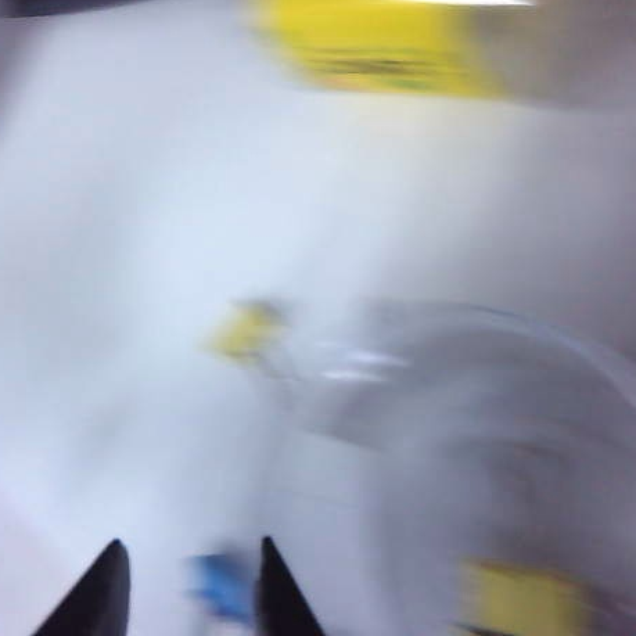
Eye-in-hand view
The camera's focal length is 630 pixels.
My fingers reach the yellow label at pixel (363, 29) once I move 4.1 cm to the right, 4.9 cm up and 16.5 cm forward.
